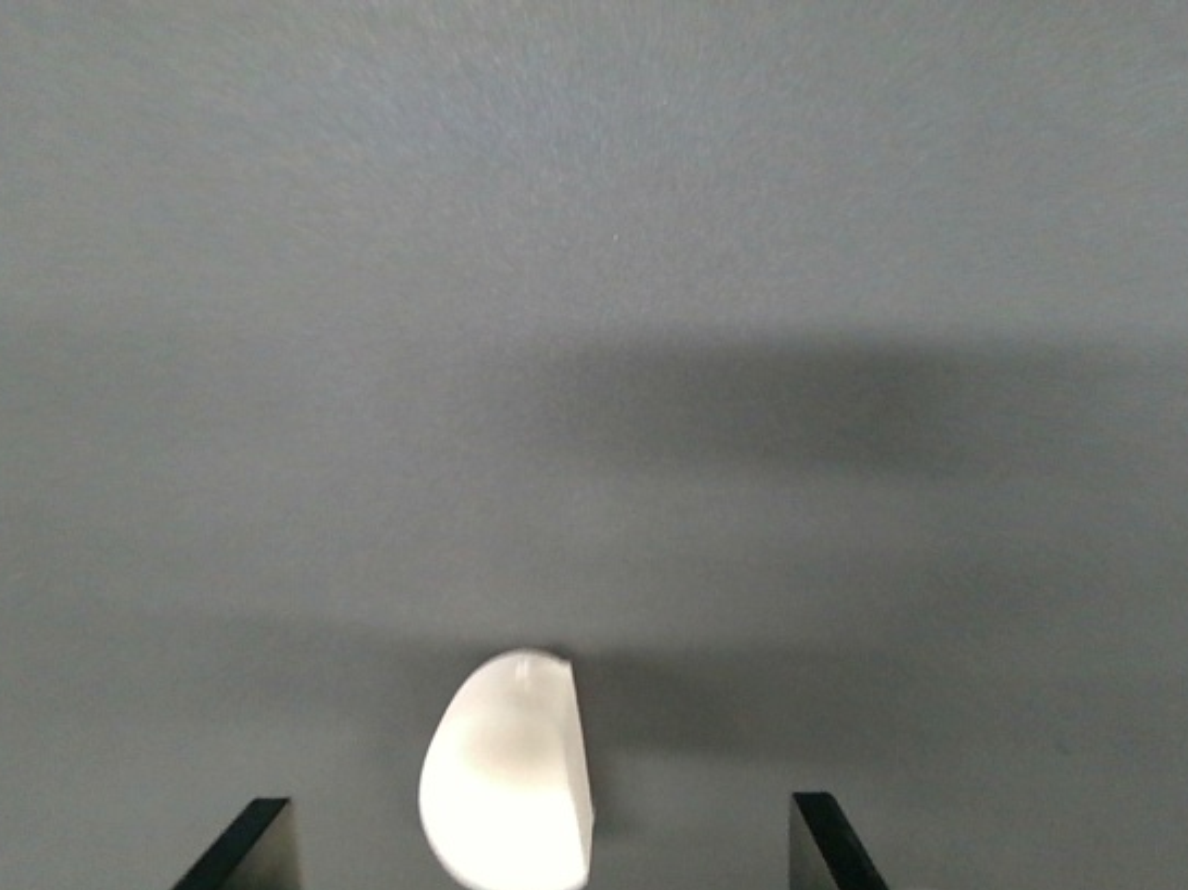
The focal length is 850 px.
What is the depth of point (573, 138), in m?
0.194
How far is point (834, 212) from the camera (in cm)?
19.6
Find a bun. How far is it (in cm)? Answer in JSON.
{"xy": [512, 782], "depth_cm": 22.5}
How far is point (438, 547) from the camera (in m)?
0.235
